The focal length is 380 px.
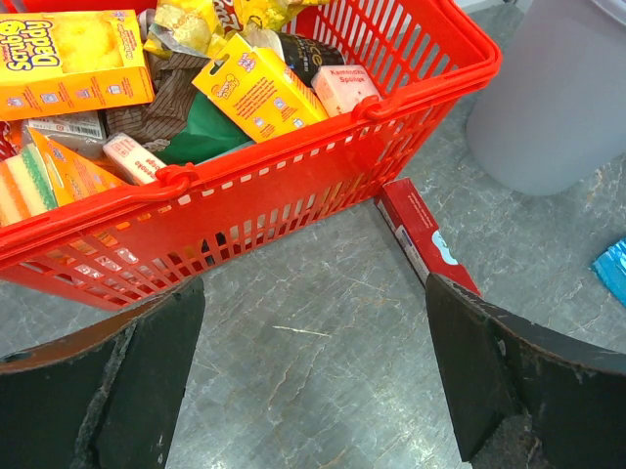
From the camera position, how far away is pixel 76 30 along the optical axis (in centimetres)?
36.5

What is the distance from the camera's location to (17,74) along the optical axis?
0.324m

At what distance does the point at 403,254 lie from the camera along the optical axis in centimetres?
50.9

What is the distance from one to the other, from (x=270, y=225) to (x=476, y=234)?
11.71 inches

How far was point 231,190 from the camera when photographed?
1.002 ft

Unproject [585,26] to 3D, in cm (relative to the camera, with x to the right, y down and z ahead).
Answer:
(26.1, -20.4, 37.1)

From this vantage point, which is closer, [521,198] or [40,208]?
[40,208]

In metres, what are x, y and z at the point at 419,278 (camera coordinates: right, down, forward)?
(0.129, 0.056, 0.493)

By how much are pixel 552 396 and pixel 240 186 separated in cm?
27.0

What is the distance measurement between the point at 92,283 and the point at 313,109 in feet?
0.909

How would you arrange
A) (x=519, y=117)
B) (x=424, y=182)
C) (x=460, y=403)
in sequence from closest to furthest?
(x=460, y=403) < (x=519, y=117) < (x=424, y=182)

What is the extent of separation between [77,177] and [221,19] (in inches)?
10.45

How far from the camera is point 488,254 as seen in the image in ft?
1.722

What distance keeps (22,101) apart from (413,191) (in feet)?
1.379

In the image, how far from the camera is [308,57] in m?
0.469

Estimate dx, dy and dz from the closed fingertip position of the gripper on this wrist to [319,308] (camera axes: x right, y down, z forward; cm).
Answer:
(0.3, 6.8, 31.4)

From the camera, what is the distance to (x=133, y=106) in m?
0.385

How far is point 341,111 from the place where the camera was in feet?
1.426

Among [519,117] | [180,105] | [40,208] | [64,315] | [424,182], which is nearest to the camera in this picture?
[40,208]

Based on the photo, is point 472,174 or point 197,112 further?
point 472,174

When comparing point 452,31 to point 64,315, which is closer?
point 452,31

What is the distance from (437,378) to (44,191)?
16.71 inches

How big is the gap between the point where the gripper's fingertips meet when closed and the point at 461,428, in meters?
0.069

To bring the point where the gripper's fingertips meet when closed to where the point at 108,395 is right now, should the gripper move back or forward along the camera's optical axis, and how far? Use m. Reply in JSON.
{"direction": "back", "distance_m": 0.068}

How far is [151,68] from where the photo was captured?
37.9 centimetres

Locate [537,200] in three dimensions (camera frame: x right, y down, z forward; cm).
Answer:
(33.1, -5.3, 57.7)

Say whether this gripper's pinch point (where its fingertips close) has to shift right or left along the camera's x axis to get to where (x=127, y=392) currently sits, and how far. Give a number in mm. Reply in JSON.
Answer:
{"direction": "left", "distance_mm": 43}
